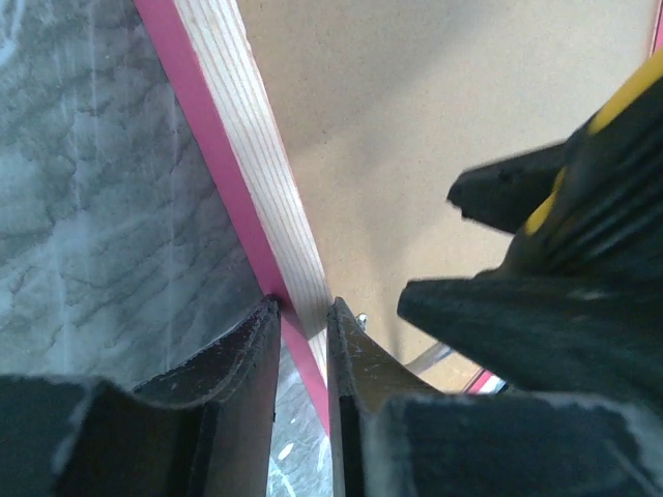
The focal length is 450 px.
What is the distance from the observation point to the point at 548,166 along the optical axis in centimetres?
9.5

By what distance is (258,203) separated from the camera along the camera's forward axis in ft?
0.399

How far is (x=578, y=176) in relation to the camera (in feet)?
0.263

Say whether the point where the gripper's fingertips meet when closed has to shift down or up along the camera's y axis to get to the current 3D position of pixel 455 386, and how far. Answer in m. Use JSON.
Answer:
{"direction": "down", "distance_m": 0.061}

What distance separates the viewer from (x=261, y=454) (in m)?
0.100

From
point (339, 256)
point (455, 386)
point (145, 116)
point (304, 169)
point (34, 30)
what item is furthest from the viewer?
point (455, 386)

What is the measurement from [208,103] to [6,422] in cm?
8.9

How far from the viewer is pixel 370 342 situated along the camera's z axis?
0.102m

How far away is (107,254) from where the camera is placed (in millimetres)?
114

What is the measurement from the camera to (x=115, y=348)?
0.405 ft

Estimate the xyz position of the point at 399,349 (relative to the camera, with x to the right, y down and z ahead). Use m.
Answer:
(0.031, 0.046, 0.203)

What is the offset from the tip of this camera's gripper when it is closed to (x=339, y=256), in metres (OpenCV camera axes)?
(0.012, -0.016, 0.010)

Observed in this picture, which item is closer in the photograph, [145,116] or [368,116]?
[145,116]

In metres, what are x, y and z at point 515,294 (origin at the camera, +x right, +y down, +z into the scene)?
(0.035, 0.009, 0.086)

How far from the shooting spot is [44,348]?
0.362 ft

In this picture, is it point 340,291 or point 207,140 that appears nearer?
point 207,140

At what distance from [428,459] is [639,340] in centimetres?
5.7

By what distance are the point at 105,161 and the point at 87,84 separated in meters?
0.018

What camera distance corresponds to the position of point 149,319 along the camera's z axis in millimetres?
128

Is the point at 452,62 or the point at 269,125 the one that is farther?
the point at 452,62

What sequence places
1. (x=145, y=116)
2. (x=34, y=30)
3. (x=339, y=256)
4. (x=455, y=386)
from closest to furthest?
(x=34, y=30) < (x=145, y=116) < (x=339, y=256) < (x=455, y=386)

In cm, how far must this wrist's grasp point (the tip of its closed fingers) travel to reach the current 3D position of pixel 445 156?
8.5

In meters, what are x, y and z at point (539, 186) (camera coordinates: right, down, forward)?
(0.045, -0.013, 0.098)

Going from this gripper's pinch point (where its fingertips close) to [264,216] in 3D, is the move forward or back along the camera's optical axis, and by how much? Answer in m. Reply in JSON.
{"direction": "back", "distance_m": 0.025}

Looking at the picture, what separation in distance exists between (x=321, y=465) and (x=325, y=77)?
0.175 meters

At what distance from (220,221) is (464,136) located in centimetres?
10.9

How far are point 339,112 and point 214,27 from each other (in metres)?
0.049
